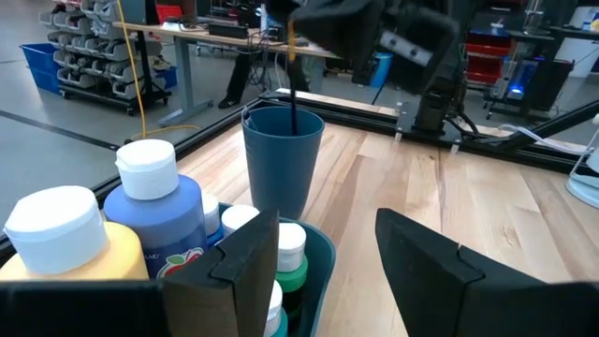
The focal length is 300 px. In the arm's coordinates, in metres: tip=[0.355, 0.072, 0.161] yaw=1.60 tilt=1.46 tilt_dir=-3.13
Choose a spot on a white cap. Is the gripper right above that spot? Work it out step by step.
White cap: at (54, 230)
Where the gripper would land: below the picture
Gap right in the picture ~ -0.094 m
Gap up in the picture ~ -0.008 m, after correcting for the viewing angle (in raw pixels, the point is above the landing spot)
Picture right, in the arm's axes = (cos(yaw), sin(yaw)) = (cos(1.60), sin(1.60)) = (-0.029, 1.000)
Picture up, in the arm's axes = (-sin(yaw), cos(yaw)) = (-1.000, -0.029)
Move = gap right * picture right + gap up * picture up = -0.094 * (-0.029, 1.000) + (-0.008) * (-1.000, -0.029) = (0.011, -0.094) m
Target = tip + move = (0.355, 0.072) + (0.011, -0.094) = (0.366, -0.022) m
Distance to move = sqrt(0.011**2 + (-0.094)**2) = 0.095 m
Lined up (within 0.02 m)? 0.095 >= 0.02, so no
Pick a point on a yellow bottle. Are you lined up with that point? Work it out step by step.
Yellow bottle: at (73, 247)
Where the gripper would land: below the picture
Gap right in the picture ~ -0.092 m
Gap up in the picture ~ -0.005 m, after correcting for the viewing angle (in raw pixels, the point is above the landing spot)
Picture right, in the arm's axes = (cos(yaw), sin(yaw)) = (cos(1.60), sin(1.60)) = (-0.029, 1.000)
Picture up, in the arm's axes = (-sin(yaw), cos(yaw)) = (-1.000, -0.029)
Move = gap right * picture right + gap up * picture up = -0.092 * (-0.029, 1.000) + (-0.005) * (-1.000, -0.029) = (0.008, -0.092) m
Target = tip + move = (0.355, 0.072) + (0.008, -0.092) = (0.363, -0.020) m
Distance to move = sqrt(0.008**2 + (-0.092)**2) = 0.092 m
Lined up (within 0.02 m)? 0.092 >= 0.02, so no
